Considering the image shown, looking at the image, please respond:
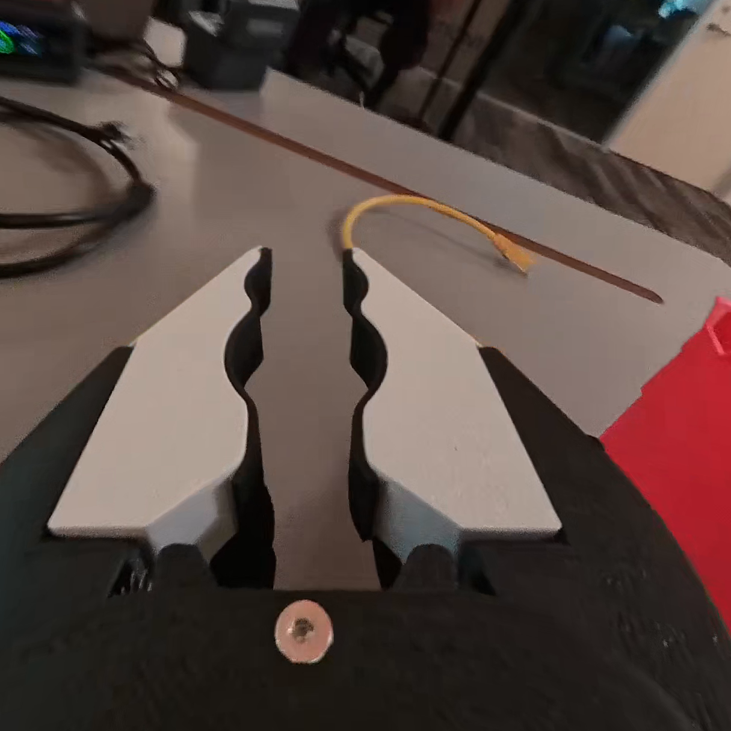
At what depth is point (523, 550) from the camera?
0.225 ft

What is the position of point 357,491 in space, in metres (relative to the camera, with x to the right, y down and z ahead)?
(-0.002, 0.018, 0.079)

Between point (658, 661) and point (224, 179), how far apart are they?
32.9 centimetres

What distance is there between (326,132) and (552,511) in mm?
435

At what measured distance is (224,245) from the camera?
0.272 metres

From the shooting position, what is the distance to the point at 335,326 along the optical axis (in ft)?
0.871

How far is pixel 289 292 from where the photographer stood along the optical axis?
268 mm

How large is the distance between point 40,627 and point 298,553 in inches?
5.30

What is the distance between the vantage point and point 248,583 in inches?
6.70

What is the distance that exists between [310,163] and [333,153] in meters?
0.038

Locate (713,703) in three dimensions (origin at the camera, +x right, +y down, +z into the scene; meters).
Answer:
(0.034, 0.032, 0.058)

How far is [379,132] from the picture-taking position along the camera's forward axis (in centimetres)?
47.8

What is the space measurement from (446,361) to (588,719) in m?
0.054

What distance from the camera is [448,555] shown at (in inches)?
2.60

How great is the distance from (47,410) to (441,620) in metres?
0.172

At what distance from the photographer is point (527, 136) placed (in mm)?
3147

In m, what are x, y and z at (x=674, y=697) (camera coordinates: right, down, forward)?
(0.030, 0.032, 0.058)

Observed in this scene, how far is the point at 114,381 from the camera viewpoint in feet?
0.275
